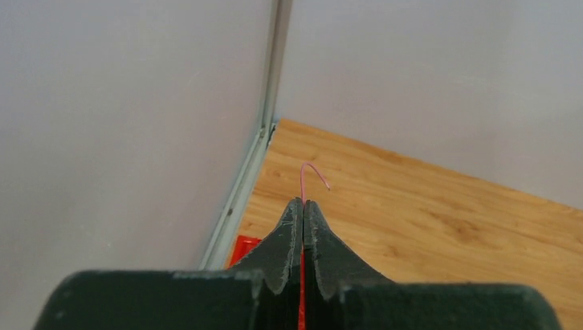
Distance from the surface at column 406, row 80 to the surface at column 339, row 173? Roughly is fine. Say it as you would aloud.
twenty-three centimetres
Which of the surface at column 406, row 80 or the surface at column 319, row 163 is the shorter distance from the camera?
the surface at column 406, row 80
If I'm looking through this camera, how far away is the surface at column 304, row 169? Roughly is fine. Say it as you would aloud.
seventy-two centimetres
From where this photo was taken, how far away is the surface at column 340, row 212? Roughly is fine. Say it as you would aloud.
sixty-seven centimetres
